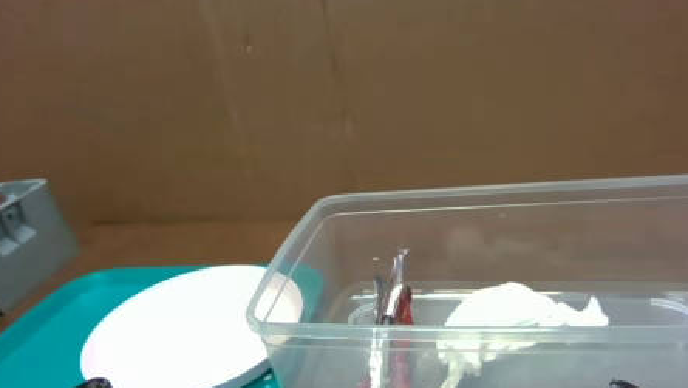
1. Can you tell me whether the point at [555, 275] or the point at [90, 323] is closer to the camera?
point at [555, 275]
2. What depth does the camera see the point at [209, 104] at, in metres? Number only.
0.649
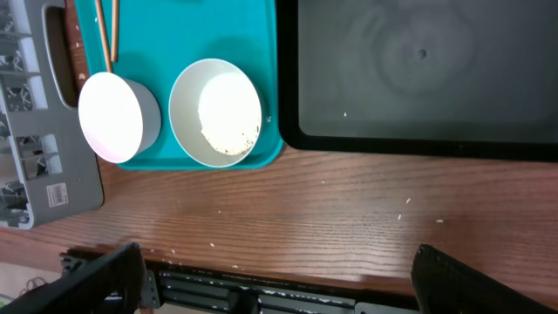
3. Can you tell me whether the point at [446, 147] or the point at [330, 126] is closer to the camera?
point at [446, 147]
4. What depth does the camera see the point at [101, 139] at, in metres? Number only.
0.399
